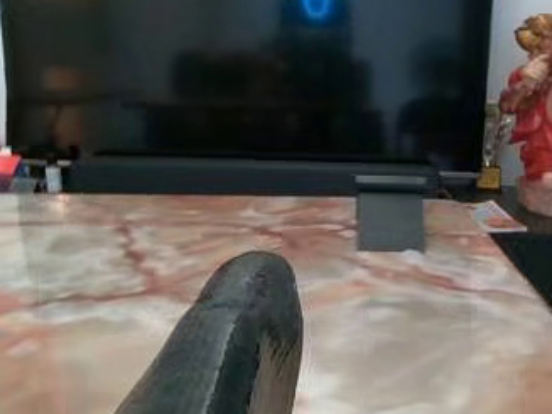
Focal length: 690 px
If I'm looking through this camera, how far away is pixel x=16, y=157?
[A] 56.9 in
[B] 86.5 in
[A] 56.9 in
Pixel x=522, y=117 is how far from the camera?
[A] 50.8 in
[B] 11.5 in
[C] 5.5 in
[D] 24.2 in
[A] 50.8 in
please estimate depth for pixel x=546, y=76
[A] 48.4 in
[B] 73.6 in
[A] 48.4 in
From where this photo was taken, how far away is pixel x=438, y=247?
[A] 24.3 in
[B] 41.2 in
[A] 24.3 in
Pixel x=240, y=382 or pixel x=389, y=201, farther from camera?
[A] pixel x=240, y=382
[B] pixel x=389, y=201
[B] pixel x=389, y=201
